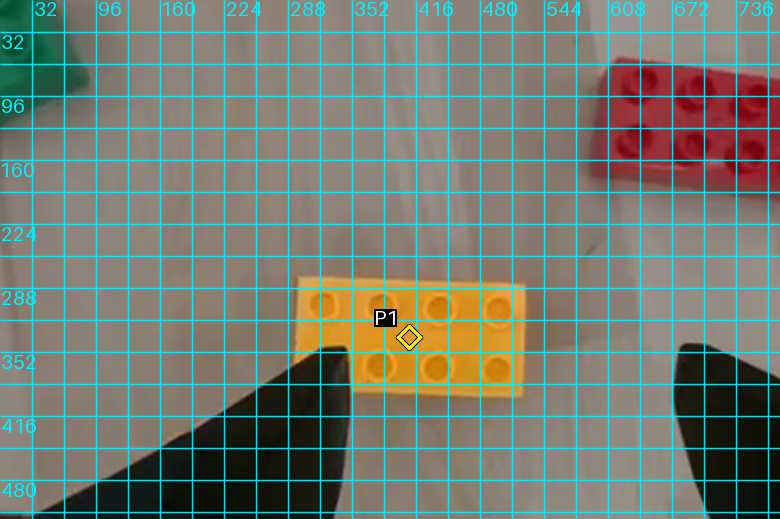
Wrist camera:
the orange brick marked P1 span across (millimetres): 31
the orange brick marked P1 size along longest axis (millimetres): 62
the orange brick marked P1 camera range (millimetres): 191
